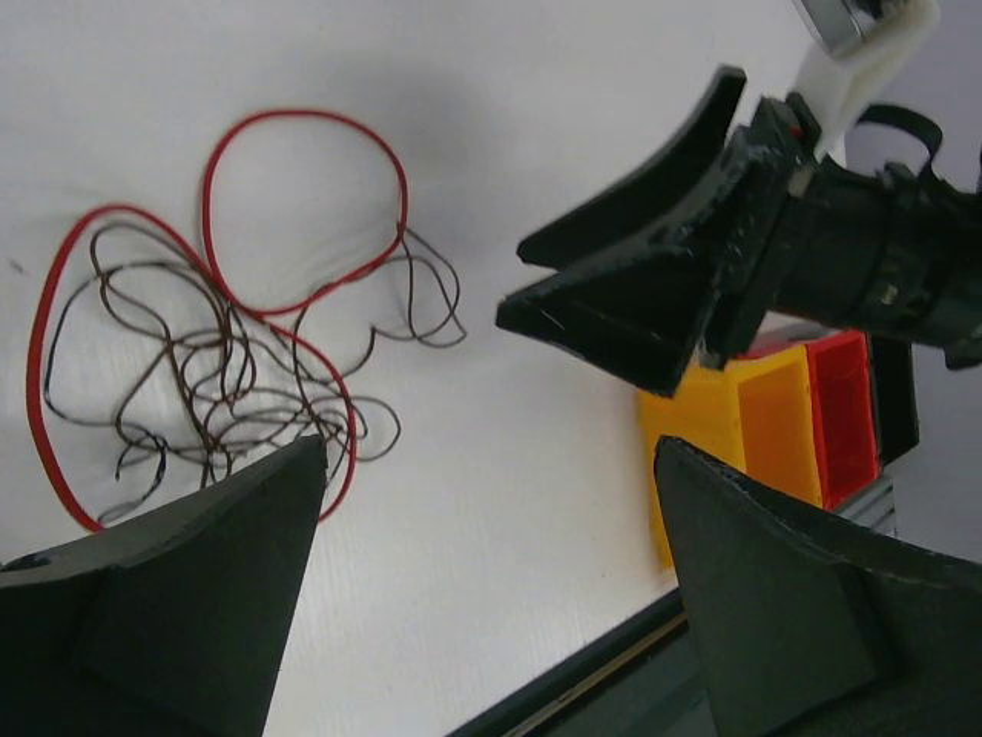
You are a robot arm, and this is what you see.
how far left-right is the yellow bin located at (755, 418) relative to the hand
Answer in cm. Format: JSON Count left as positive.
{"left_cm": -21.7}
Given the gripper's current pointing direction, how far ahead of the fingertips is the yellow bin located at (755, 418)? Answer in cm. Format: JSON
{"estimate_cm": 20.7}
